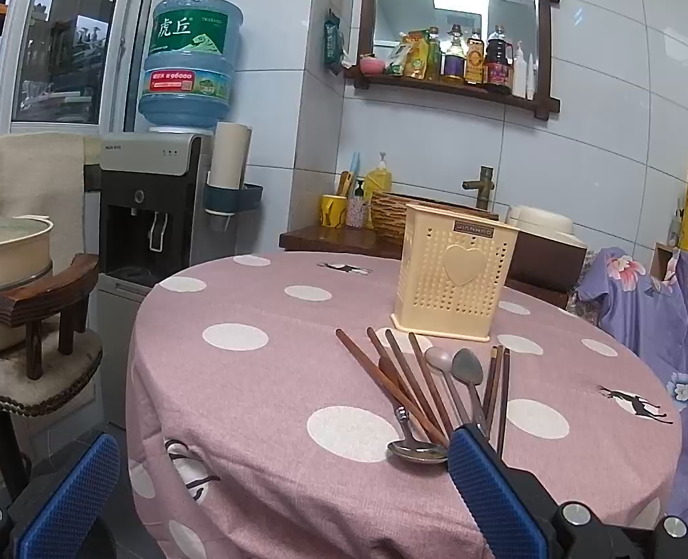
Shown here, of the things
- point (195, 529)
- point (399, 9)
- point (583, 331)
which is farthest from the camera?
point (399, 9)

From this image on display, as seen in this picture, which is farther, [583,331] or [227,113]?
[227,113]

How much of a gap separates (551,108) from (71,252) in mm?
1602

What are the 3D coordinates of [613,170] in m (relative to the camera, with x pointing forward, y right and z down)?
(1.227, 1.005, -0.415)

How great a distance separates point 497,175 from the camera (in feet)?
4.469

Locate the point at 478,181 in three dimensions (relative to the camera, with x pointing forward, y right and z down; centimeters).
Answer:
(128.8, 45.6, -33.0)

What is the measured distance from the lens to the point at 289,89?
1.087 metres

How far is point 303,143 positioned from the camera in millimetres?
1167

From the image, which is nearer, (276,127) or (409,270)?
(409,270)

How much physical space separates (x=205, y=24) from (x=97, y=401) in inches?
47.72

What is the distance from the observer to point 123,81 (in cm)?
102.9

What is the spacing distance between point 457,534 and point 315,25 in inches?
50.14

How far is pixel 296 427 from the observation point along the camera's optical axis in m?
0.285

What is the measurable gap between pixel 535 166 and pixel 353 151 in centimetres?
67.7

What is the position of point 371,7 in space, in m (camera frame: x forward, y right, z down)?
(1.307, 0.145, -1.038)

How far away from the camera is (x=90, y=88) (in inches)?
37.60

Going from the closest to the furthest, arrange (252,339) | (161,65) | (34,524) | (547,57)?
(34,524), (252,339), (161,65), (547,57)

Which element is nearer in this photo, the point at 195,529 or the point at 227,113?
the point at 195,529

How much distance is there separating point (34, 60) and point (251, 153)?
2.340 feet

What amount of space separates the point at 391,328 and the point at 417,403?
0.607ft

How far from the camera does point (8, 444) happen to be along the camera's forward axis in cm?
51.9

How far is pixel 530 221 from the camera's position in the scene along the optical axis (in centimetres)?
92.3

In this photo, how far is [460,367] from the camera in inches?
16.19
